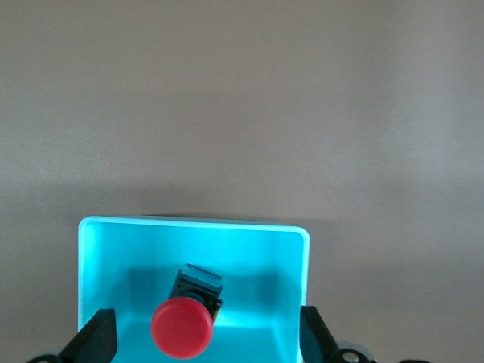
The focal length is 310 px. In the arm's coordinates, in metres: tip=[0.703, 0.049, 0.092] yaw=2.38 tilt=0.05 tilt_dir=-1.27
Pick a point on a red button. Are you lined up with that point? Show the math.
Red button: pixel (182, 327)
Where the gripper would land: (222, 262)
Error right in the picture ≈ -0.020 m
Error up in the picture ≈ -0.019 m
Picture right, in the arm's axes = (cos(yaw), sin(yaw)) = (cos(2.38), sin(2.38)) = (-0.724, 0.690)
Picture up, in the arm's axes = (-sin(yaw), cos(yaw)) = (-0.690, -0.724)
Move = error right × picture right + error up × picture up = -0.020 × (-0.724, 0.690) + (-0.019) × (-0.690, -0.724) = (0.028, 0.000) m
Target = tip + move = (0.703, 0.049) + (0.028, 0.000) = (0.731, 0.049) m
Length of the move = √(0.028² + 0.000²) = 0.028 m
Lined up (within 0.02 m)? 0.028 ≥ 0.02, so no
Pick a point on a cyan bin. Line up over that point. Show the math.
Cyan bin: pixel (190, 224)
Where the gripper would land: (222, 262)
Error right in the picture ≈ -0.015 m
Error up in the picture ≈ 0.043 m
Picture right, in the arm's axes = (cos(yaw), sin(yaw)) = (cos(2.38), sin(2.38)) = (-0.724, 0.690)
Picture up, in the arm's axes = (-sin(yaw), cos(yaw)) = (-0.690, -0.724)
Move = error right × picture right + error up × picture up = -0.015 × (-0.724, 0.690) + 0.043 × (-0.690, -0.724) = (-0.019, -0.041) m
Target = tip + move = (0.703, 0.049) + (-0.019, -0.041) = (0.684, 0.008) m
Length of the move = √((-0.019)² + (-0.041)²) = 0.045 m
Lined up to begin with (within 0.02 m)? 0.045 ≥ 0.02, so no
